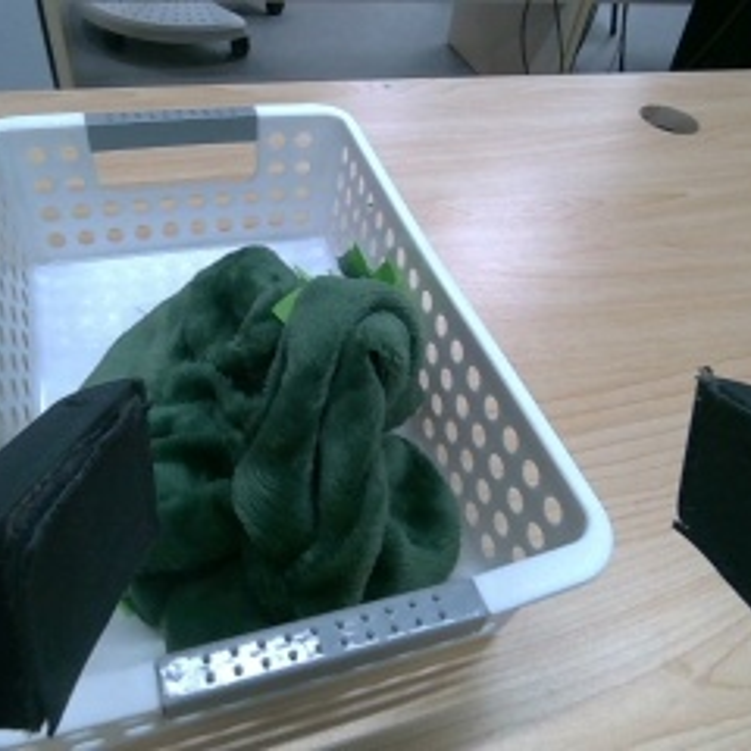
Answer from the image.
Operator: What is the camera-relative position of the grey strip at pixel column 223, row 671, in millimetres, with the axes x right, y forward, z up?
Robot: (-28, 154, -67)
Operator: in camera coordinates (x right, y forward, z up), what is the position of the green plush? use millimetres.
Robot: (-11, 193, -37)
